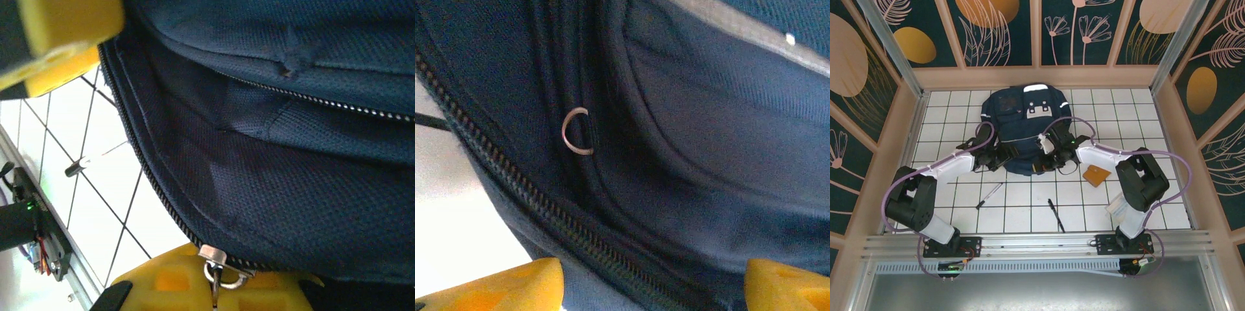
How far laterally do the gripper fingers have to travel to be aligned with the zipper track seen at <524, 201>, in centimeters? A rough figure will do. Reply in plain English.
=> The sideways correction needed to align the end effector with the zipper track seen at <524, 201> is 4 centimetres left.
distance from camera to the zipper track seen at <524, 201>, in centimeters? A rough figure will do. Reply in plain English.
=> The zipper track seen at <524, 201> is at a depth of 9 centimetres.
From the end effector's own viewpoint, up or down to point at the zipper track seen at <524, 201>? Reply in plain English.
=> In my own camera frame, to point at the zipper track seen at <524, 201> I have to go up.
